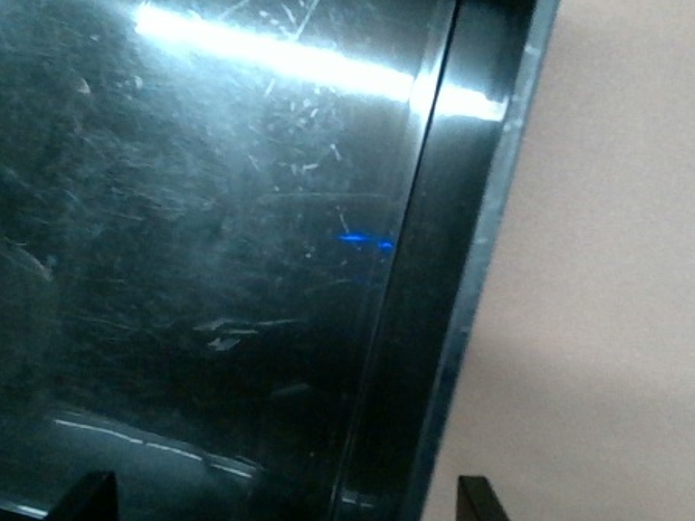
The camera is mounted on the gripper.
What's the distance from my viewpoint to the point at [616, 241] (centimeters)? 19.7 cm
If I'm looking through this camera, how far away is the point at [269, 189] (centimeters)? 20.3 cm
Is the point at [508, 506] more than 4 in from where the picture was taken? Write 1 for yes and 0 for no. 1
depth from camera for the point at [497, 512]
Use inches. 5.0 in
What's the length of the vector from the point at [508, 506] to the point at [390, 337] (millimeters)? 78 mm
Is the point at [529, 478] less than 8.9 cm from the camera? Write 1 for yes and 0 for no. 0
